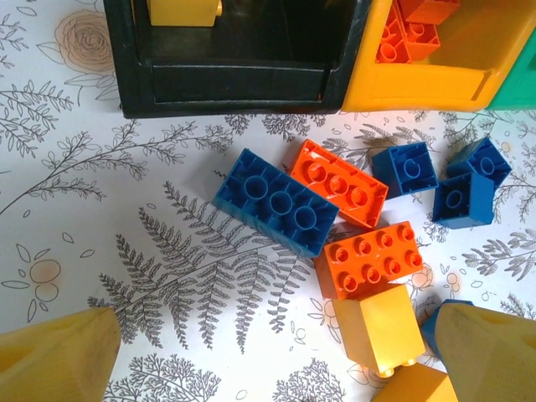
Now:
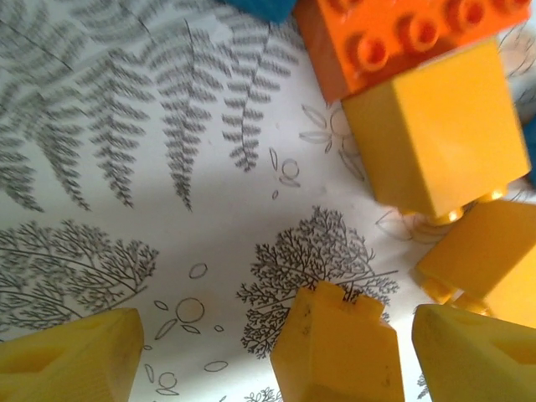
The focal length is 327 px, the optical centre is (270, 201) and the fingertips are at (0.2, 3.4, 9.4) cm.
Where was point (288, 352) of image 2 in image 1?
out of view
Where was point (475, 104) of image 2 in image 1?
[397, 315]
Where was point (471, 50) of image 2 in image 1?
[394, 290]
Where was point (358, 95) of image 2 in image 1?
[341, 300]
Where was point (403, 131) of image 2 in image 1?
[363, 326]
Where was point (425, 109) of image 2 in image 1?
[374, 316]
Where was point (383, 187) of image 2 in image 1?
[351, 350]
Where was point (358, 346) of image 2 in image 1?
out of view
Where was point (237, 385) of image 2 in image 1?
out of view
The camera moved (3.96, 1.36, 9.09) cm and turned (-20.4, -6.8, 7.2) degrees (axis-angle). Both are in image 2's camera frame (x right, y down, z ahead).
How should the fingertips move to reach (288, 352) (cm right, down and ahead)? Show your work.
Same point in image 1: out of view, so can't triangulate
Estimated depth ≈ 10.1 cm
Right of the camera = (x − centre x) × depth / focal length = (288 − 270) × 10.1 / 327 = 0.6 cm
Down from the camera = (y − centre y) × depth / focal length = (352 − 201) × 10.1 / 327 = 4.7 cm
From the fingertips = (right, down, depth) − fingertips = (0.6, 4.7, 10.1) − (0.2, 3.4, 9.4) = (0.4, 1.3, 0.7) cm
If I closed now, would that point be between the fingertips? maybe
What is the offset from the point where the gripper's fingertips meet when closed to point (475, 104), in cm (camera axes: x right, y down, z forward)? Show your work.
Same point in image 1: (397, 315)
Lens distortion: small
Corrected for the turn = (397, 315) rotated by (20.4, 6.8, -7.2) degrees = (443, 178)
Disparity in y = 178 − 104 = 74 px
Pixels from centre = 178 − 201 = -23 px
Depth = (focal length × move down − pixels from centre × move ahead) / disparity = (327 × 1.36 − (-23) × 9.09) / 74 = (444.72 − (-209.07)) / 74 = 653.79 / 74 = 8.8 cm
Right of the camera = (x − centre x) × depth / focal length = (475 − 270) × 8.8 / 327 = 5.5 cm
Down from the camera = (y − centre y) × depth / focal length = (104 − 201) × 8.8 / 327 = -2.6 cm
From the fingertips = (right, down, depth) − fingertips = (5.5, -2.6, 8.8) − (0.2, 3.4, 9.4) = (5.3, -6.0, -0.6) cm
If I closed now, would that point be between the fingertips? no
